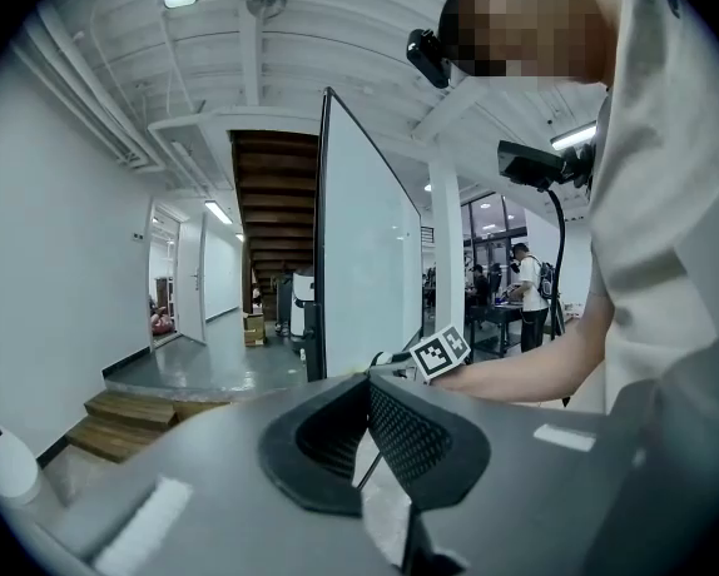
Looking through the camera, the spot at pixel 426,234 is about 5.05 m away.
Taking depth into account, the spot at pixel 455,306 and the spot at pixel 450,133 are 2.02 m apart.
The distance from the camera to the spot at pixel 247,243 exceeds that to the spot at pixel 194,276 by 0.46 m.
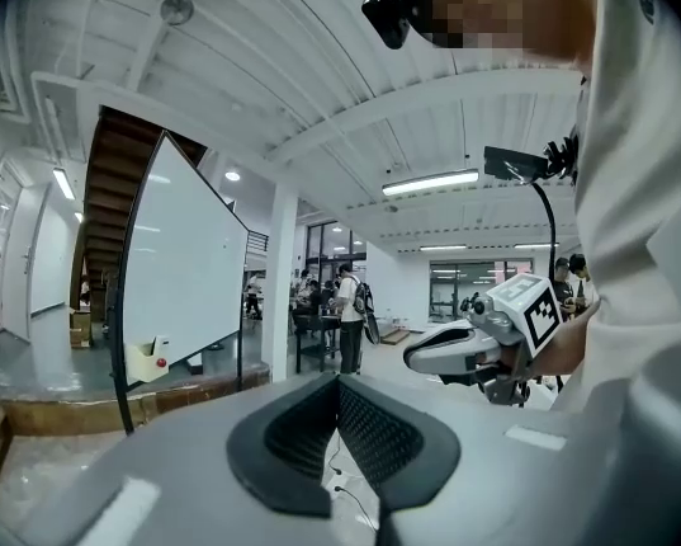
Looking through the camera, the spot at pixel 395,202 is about 3.27 m away.
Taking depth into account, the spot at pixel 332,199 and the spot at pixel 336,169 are 0.75 m apart.
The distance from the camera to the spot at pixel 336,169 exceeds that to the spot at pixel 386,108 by 1.14 m.
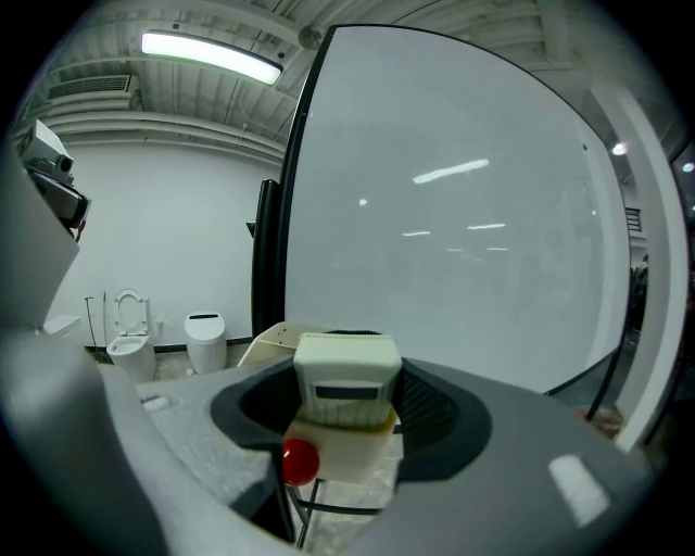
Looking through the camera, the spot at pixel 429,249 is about 0.16 m away.
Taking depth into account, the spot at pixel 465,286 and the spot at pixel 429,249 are 0.06 m apart.
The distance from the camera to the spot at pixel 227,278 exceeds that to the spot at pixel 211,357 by 0.70 m.
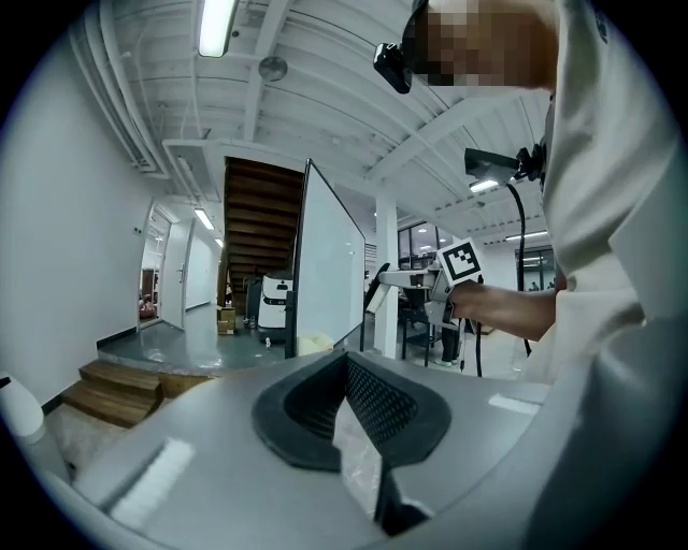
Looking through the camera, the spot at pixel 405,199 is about 2.57 m away.
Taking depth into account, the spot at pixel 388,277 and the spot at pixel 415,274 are 0.05 m apart.
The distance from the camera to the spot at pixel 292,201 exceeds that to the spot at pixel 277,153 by 0.94 m.
